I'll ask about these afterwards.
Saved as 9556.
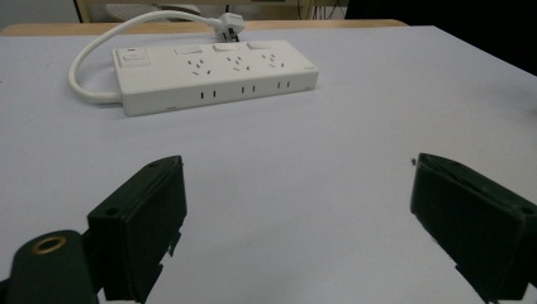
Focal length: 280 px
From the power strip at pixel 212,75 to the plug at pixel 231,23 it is 5.3 inches.
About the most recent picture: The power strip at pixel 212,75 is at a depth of 10.9 inches.
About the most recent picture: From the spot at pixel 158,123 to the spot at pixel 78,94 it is 3.1 inches.
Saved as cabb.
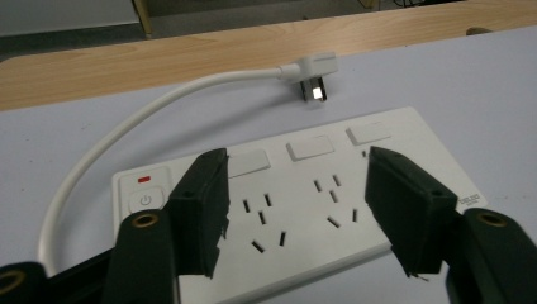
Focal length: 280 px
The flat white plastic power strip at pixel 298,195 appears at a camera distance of 6.3 inches.
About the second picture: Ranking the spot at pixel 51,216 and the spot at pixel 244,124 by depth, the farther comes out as the spot at pixel 244,124.
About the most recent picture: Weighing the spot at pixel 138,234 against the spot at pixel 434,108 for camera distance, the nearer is the spot at pixel 138,234.
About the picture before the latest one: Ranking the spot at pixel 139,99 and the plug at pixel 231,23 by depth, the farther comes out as the plug at pixel 231,23.
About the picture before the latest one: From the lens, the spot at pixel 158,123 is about 9.8 inches away.
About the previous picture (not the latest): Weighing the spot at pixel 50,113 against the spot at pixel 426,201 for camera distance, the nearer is the spot at pixel 426,201.
